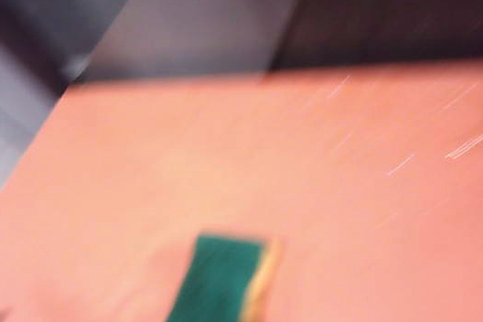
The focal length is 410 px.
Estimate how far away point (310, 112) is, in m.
0.429
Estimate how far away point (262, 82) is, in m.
0.485
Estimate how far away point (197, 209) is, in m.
0.427
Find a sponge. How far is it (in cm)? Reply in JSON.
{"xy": [218, 298], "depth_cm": 33.2}
